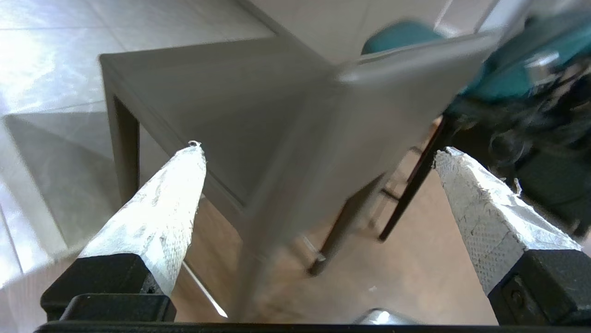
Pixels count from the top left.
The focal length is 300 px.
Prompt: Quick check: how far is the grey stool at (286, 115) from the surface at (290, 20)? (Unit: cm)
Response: Approximately 157.6 cm.

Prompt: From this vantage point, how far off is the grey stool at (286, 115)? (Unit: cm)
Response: Looks like 51.5 cm.

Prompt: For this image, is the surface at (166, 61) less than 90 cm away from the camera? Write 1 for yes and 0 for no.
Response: 1

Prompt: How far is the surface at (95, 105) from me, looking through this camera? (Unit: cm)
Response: Maybe 115.5 cm.

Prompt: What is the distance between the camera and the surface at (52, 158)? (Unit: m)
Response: The camera is 0.950 m from the surface at (52, 158).

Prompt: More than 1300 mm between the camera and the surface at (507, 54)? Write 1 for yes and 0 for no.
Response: 0

